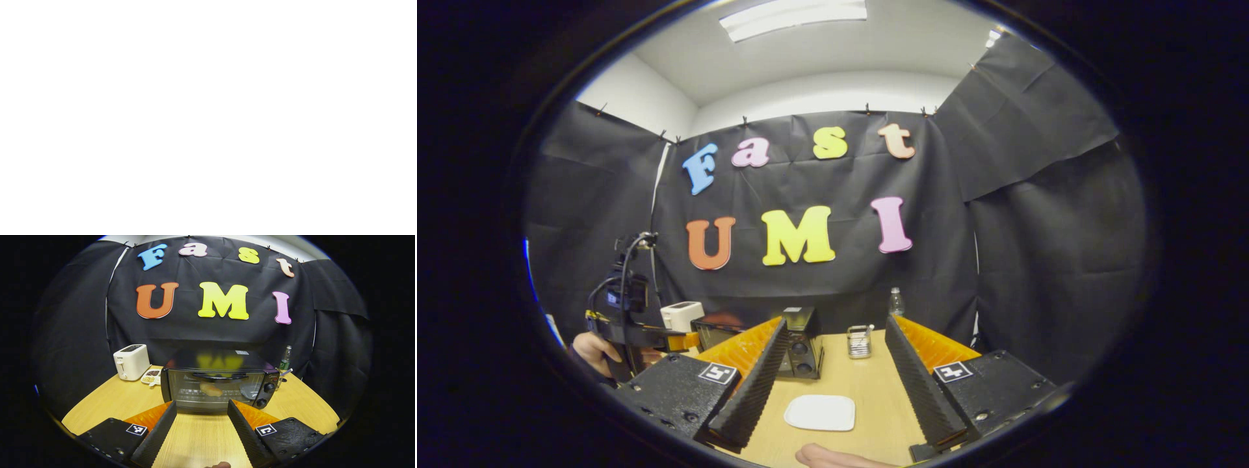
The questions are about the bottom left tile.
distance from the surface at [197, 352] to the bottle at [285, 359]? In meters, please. 0.489m.
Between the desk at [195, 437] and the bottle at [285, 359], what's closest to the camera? The desk.
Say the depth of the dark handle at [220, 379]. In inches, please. 9.6in.
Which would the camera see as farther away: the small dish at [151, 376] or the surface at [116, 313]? The surface at [116, 313].
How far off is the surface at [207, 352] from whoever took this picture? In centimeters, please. 42.7cm.
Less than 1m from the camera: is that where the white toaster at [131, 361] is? Yes.
